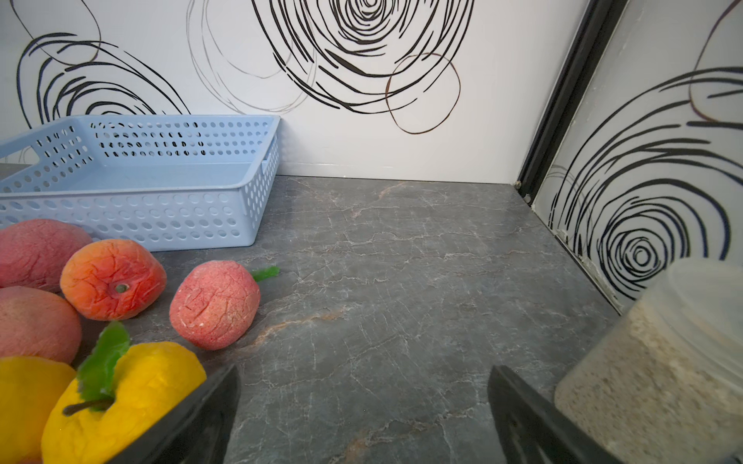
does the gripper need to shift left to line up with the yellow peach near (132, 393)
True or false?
True
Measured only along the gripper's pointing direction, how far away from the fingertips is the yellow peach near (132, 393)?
2.5 centimetres
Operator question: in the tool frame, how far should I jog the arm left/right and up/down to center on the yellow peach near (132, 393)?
12.6 centimetres left; 4.9 centimetres down
